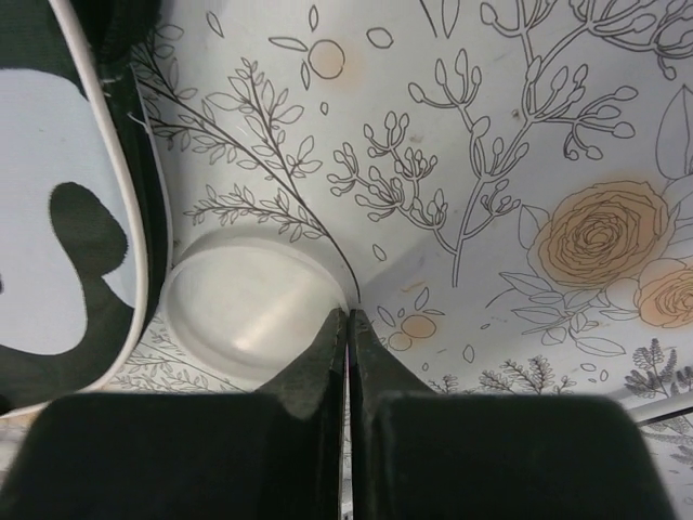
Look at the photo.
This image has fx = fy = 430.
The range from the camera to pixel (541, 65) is 102mm.
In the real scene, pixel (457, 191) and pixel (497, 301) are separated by 46mm, point to point.
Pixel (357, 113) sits 111mm from the camera.
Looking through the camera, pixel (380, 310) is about 150mm away.
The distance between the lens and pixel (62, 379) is 148mm.
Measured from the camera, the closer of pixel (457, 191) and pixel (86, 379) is pixel (457, 191).
